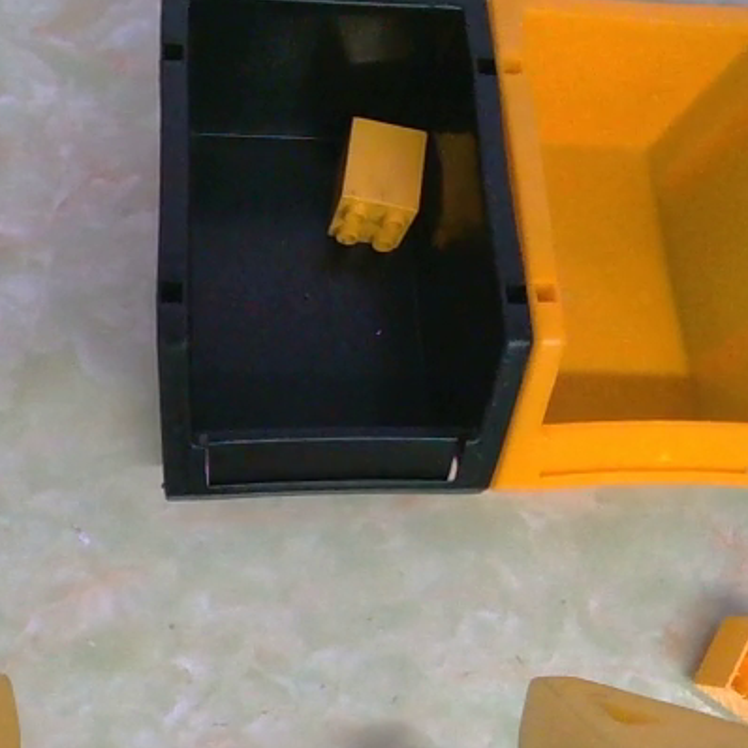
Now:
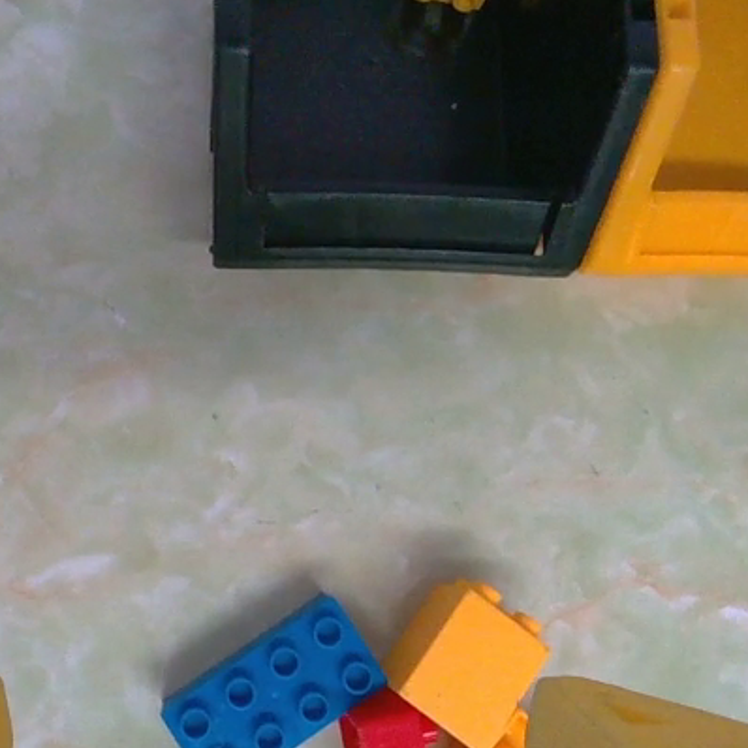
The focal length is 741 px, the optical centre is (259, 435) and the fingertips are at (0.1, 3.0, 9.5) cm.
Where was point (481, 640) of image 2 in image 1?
out of view
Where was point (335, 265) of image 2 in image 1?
[272, 495]
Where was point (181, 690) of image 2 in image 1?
out of view
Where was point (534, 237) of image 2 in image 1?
[446, 466]
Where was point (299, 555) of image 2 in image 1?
out of view
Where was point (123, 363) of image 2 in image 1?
[88, 580]
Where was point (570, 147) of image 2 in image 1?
[470, 392]
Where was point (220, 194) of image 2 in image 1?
[168, 446]
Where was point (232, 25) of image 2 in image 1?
[172, 326]
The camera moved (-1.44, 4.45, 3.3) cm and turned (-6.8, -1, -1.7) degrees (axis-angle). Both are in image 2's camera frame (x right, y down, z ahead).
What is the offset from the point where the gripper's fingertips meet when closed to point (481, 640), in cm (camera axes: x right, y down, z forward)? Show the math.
In image 1: out of view, so can't triangulate
Depth by eye ≈ 22.1 cm
Right of the camera = (x − centre x) × depth / focal length = (481 − 259) × 22.1 / 741 = 6.6 cm
Down from the camera = (y − centre y) × depth / focal length = (640 − 435) × 22.1 / 741 = 6.1 cm
Offset = (right, down, depth) − fingertips = (6.6, 6.1, 22.1) − (0.1, 3.0, 9.5) = (6.5, 3.1, 12.6) cm
Between the fingers? no
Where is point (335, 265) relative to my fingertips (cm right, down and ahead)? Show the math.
In image 1: (272, 495)
Lens distortion: small
Without the rotation = (272, 495) rotated by (6.8, 1, 1.7) degrees = (284, 407)
Parallax in y = 407 − 265 = 142 px
Pixels from centre = 407 − 435 = -28 px
Depth = (focal length × move down − pixels from centre × move ahead) / parallax = (741 × 4.45 − (-28) × 3.3) / 142 = (3297.45 − (-92.4)) / 142 = 3389.85 / 142 = 23.9 cm
Right of the camera = (x − centre x) × depth / focal length = (335 − 259) × 23.9 / 741 = 2.5 cm
Down from the camera = (y − centre y) × depth / focal length = (265 − 435) × 23.9 / 741 = -5.5 cm
Offset = (right, down, depth) − fingertips = (2.5, -5.5, 23.9) − (0.1, 3.0, 9.5) = (2.4, -8.5, 14.4) cm
Between the fingers? no
